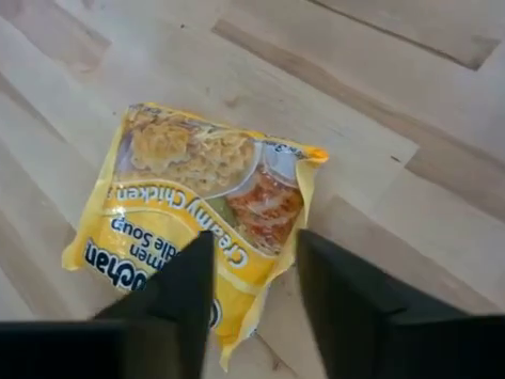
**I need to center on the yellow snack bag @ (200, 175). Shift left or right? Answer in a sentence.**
In this image, the yellow snack bag @ (200, 175) sits on the gripper's left.

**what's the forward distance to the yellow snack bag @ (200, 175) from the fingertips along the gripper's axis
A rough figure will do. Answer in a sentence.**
Depth-wise, along the approach, the yellow snack bag @ (200, 175) lies in front of the fingers by 0.08 metres.

